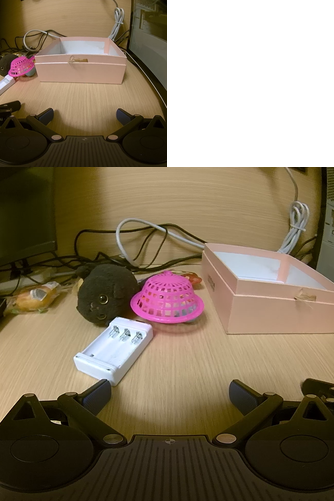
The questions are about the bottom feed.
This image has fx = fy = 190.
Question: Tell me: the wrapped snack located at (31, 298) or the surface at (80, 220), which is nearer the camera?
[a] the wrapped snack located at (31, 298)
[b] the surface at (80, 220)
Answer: a

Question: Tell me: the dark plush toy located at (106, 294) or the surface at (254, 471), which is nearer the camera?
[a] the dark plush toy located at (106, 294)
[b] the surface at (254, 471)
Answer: b

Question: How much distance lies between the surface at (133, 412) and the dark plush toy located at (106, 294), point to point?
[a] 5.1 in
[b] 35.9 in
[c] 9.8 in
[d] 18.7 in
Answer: a

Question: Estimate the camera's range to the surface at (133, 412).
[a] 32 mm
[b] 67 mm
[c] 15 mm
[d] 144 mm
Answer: d

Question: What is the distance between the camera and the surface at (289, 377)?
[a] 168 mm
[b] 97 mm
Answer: a

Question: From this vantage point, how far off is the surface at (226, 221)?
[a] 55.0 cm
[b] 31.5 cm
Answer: b

